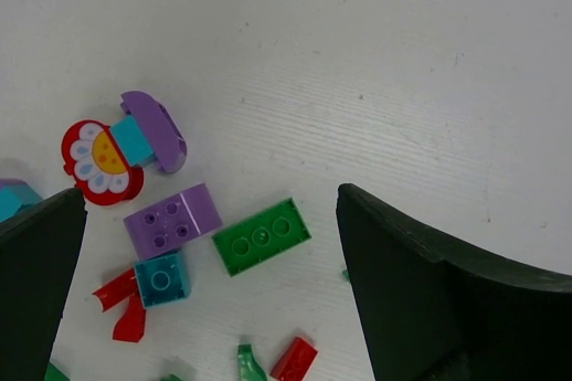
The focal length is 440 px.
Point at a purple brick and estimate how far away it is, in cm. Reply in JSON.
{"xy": [184, 215], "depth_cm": 28.6}
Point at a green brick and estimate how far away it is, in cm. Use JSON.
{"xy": [271, 232], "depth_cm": 30.9}
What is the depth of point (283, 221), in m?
0.309
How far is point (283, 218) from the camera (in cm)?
30.6
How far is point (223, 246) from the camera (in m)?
0.310
